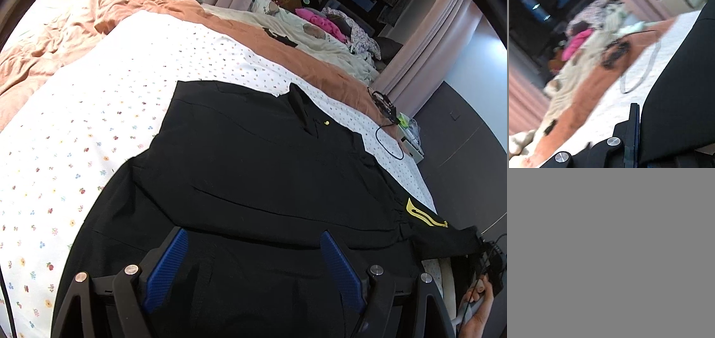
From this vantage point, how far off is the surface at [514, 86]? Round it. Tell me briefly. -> 4 feet, roughly.
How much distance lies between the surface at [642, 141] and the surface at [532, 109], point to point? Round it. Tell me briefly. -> roughly 5 feet
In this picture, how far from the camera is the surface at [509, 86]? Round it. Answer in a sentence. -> The depth is 4 feet.
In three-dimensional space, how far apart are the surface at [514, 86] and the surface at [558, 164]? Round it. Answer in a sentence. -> I'd say 5 feet.
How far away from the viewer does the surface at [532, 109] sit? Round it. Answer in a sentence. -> It's about 5 feet away.
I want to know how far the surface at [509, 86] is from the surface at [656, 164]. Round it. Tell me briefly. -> About 5 feet, straight-line.
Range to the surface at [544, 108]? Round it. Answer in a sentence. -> I'd estimate 5 feet.
